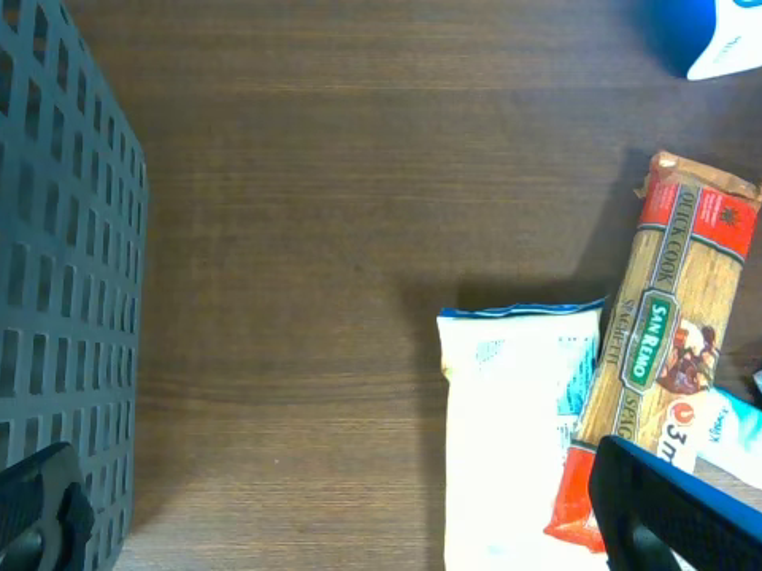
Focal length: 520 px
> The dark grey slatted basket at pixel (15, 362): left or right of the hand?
left
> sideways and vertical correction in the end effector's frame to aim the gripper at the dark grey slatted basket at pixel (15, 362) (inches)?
5.1 in to the left / 1.8 in down
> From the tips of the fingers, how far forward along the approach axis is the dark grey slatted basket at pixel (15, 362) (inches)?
3.9 in
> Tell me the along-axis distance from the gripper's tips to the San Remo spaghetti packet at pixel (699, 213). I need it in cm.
31.3 cm
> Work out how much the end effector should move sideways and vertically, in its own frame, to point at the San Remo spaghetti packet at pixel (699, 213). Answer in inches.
11.0 in to the right / 2.0 in down
